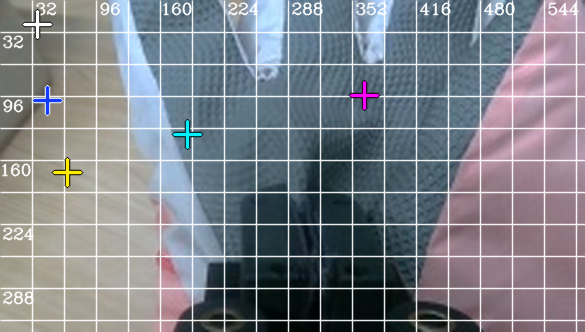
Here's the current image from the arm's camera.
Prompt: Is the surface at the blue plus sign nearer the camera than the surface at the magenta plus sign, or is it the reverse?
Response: surface at the magenta plus sign

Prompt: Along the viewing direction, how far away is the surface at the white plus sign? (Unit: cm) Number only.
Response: 40.4

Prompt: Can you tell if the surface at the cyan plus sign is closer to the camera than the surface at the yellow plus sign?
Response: yes

